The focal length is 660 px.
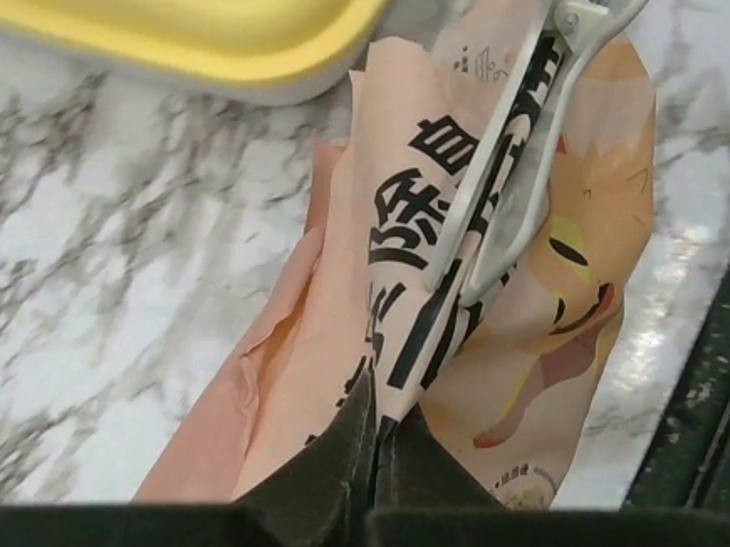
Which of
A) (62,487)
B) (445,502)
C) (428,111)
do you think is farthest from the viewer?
(62,487)

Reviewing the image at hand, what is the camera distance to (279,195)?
0.385 metres

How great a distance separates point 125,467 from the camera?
353mm

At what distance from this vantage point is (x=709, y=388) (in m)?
0.345

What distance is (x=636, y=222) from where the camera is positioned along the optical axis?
0.679 ft

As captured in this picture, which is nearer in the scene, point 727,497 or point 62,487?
point 727,497

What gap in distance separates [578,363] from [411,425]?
0.107m

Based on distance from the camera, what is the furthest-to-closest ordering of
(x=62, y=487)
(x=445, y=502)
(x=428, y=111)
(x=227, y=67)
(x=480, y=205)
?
(x=62, y=487) > (x=227, y=67) > (x=428, y=111) > (x=480, y=205) > (x=445, y=502)

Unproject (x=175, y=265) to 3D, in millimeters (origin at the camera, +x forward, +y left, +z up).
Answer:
(380, 106, 4)

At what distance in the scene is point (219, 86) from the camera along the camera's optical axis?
331mm

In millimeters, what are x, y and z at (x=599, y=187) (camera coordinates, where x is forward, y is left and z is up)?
(206, -75, 27)

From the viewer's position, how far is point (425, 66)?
185 mm

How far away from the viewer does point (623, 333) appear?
0.346 m

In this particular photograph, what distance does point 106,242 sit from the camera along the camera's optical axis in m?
0.387

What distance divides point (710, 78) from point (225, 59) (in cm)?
27.6

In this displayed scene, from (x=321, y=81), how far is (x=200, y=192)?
0.310 feet

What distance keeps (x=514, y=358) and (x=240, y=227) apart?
0.232m

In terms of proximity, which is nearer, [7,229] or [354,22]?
[354,22]

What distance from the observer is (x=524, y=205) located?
0.449ft

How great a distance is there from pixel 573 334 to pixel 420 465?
0.118m

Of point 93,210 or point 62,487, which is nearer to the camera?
point 62,487

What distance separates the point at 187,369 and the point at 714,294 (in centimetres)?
29.2

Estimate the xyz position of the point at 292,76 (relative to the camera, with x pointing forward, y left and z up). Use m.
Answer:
(0.316, 0.033, 0.092)
